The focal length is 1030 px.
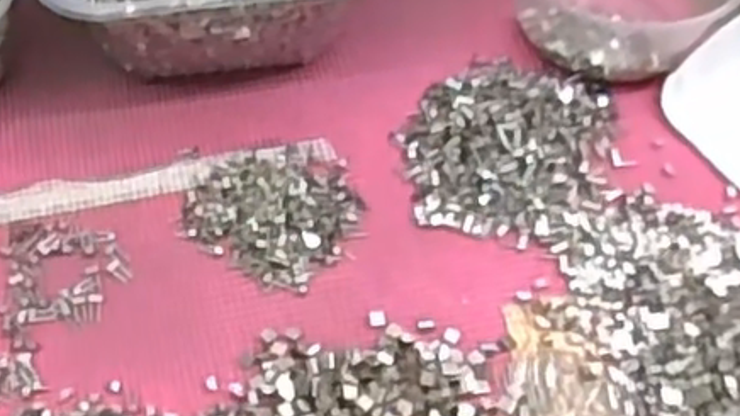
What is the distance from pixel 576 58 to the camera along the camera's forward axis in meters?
0.517

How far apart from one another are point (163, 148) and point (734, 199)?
10.47 inches

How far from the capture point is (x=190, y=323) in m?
0.440

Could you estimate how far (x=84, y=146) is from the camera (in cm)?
49.5

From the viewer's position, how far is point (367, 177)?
49.0 centimetres

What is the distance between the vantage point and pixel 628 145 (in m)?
0.507

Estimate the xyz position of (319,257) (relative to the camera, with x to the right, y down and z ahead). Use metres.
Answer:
(-0.023, 0.022, 0.461)

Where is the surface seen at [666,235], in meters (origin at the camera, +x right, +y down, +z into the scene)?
(0.129, 0.011, 0.475)

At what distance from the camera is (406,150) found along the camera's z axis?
1.635 feet

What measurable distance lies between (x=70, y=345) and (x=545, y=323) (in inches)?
7.96

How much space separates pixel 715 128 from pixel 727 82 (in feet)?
0.084

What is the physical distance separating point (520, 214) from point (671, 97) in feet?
0.335

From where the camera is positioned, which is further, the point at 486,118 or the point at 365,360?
the point at 486,118

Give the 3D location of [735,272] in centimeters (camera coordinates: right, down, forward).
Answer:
(15.5, 2.7, 46.5)

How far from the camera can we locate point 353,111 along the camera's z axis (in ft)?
1.687

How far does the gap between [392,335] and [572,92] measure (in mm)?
159

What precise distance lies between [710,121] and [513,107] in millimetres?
96

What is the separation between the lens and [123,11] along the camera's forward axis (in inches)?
17.97

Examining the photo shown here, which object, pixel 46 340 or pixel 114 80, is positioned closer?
pixel 46 340

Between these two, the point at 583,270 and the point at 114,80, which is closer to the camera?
the point at 583,270

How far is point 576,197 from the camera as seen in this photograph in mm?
486
